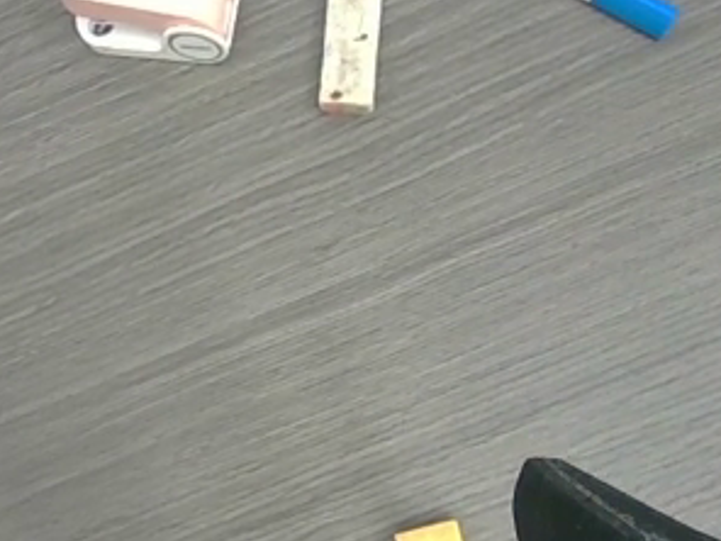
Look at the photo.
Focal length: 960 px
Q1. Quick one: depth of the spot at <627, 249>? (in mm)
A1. Approx. 352 millimeters

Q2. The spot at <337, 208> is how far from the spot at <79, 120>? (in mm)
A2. Approx. 110 millimeters

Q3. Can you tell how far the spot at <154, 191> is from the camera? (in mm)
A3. Approx. 367 millimeters

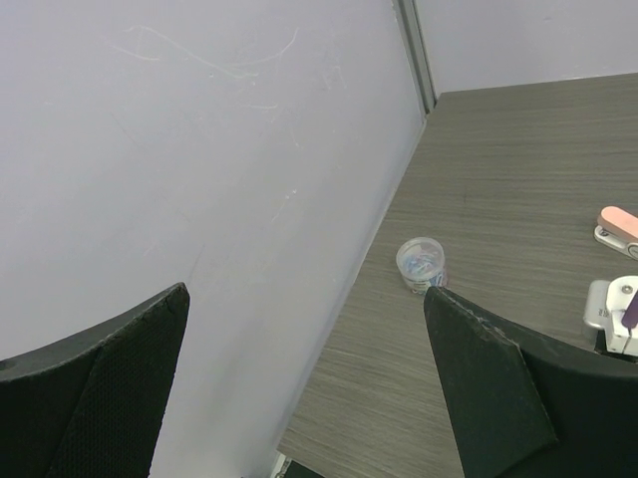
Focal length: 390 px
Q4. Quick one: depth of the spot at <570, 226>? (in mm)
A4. Approx. 485 millimeters

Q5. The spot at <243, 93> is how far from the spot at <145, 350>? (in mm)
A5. Approx. 346 millimeters

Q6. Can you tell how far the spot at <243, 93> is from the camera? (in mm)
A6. Approx. 399 millimeters

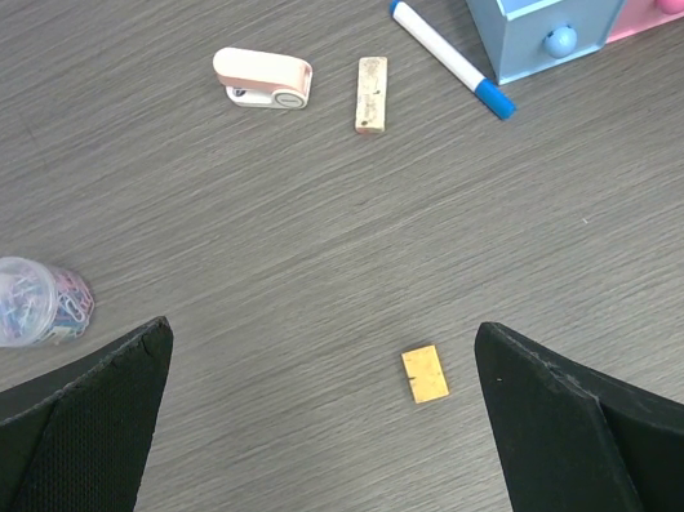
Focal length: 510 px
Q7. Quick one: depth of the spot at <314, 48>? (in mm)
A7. Approx. 385 millimeters

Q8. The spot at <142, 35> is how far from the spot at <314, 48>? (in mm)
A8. Approx. 145 millimeters

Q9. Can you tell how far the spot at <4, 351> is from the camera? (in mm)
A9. Approx. 376 millimeters

